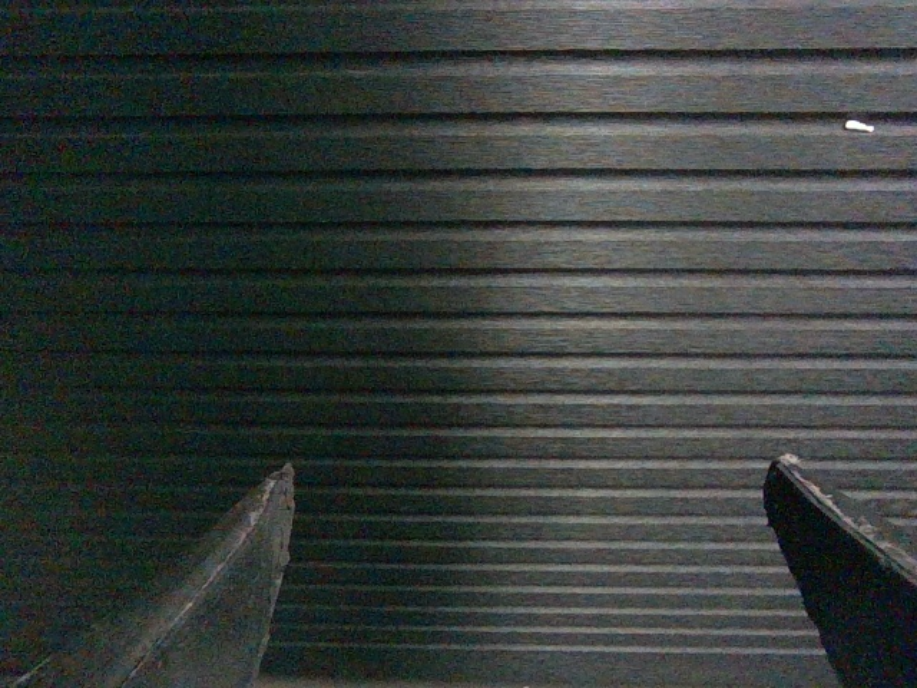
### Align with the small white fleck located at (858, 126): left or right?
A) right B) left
A

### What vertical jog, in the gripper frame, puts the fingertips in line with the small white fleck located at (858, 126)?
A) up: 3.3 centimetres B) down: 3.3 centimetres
A

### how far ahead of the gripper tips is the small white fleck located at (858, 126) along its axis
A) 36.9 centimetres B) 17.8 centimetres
B

